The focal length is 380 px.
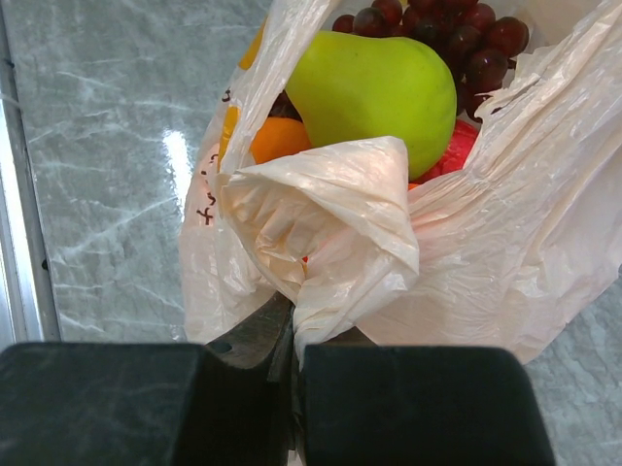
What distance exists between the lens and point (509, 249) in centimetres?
13.1

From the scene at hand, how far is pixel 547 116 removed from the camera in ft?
0.397

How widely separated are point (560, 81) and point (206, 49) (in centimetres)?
25.3

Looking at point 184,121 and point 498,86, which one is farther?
point 184,121

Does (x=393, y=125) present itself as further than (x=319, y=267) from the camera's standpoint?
Yes

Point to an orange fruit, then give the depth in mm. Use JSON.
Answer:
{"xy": [277, 138], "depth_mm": 186}

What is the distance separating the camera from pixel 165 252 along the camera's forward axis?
0.265 meters

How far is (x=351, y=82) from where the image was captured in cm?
16.0

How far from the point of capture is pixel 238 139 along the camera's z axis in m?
0.129

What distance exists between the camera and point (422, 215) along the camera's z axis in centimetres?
12.6

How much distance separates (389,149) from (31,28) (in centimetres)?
33.4

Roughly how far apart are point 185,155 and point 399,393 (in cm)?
27.5

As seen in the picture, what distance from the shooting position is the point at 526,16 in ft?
0.683

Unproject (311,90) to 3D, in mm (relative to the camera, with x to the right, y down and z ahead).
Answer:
(-3, -60, 163)

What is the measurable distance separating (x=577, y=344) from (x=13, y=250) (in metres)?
0.396

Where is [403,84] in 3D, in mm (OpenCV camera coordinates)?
(37, -63, 163)

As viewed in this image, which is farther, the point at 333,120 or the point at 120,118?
the point at 120,118

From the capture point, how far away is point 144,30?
29.3cm

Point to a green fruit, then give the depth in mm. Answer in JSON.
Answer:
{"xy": [374, 87], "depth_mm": 162}
